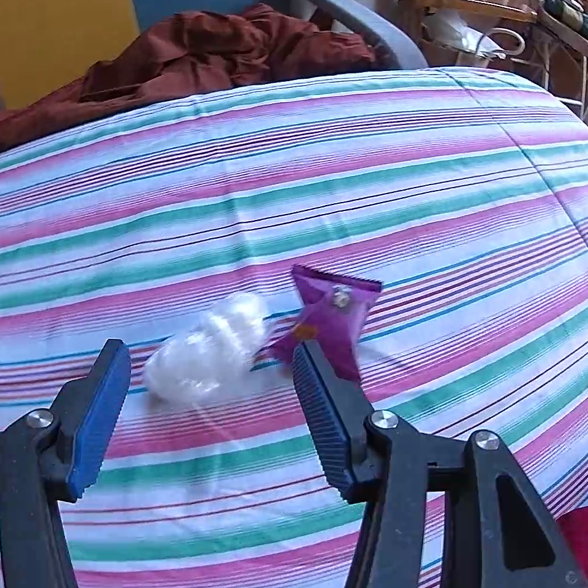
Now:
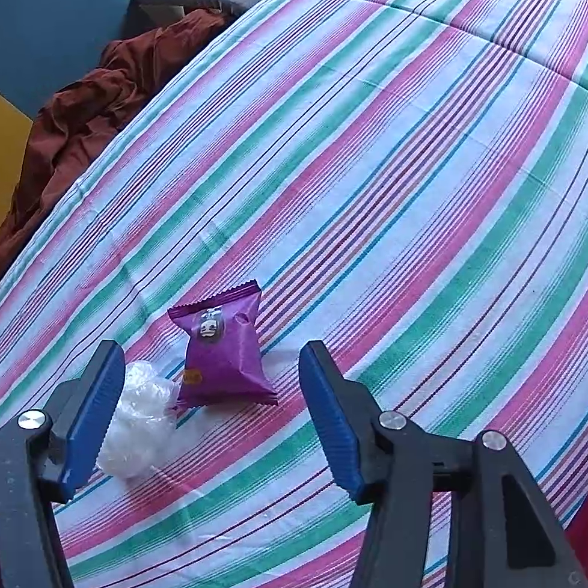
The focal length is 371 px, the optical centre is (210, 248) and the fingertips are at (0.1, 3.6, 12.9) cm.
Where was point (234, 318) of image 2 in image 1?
[362, 301]
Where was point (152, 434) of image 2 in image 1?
[224, 366]
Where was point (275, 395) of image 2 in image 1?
[360, 380]
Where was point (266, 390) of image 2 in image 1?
[356, 372]
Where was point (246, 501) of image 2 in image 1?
[289, 467]
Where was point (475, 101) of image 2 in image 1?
[549, 256]
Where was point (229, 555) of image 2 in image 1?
[248, 517]
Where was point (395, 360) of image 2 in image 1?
[449, 395]
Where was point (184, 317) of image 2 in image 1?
[307, 278]
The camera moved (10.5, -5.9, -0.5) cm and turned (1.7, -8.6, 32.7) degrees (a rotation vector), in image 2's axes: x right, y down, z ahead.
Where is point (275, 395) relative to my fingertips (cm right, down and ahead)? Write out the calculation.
Same point in image 1: (360, 380)
Lens distortion: too large to triangulate
Depth by eye ~ 17.3 cm
Right of the camera ~ 3.2 cm
Down from the camera ~ 7.4 cm
From the fingertips = (right, down, depth) - fingertips = (3.2, 7.4, 17.3) - (0.1, 3.6, 12.9) = (3.1, 3.8, 4.4) cm
Between the fingers? no
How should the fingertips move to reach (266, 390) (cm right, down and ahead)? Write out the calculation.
Same point in image 1: (356, 372)
Lens distortion: too large to triangulate
Depth by eye ~ 17.3 cm
Right of the camera ~ 2.7 cm
Down from the camera ~ 7.0 cm
From the fingertips = (right, down, depth) - fingertips = (2.7, 7.0, 17.3) - (0.1, 3.6, 12.9) = (2.6, 3.4, 4.4) cm
Between the fingers? no
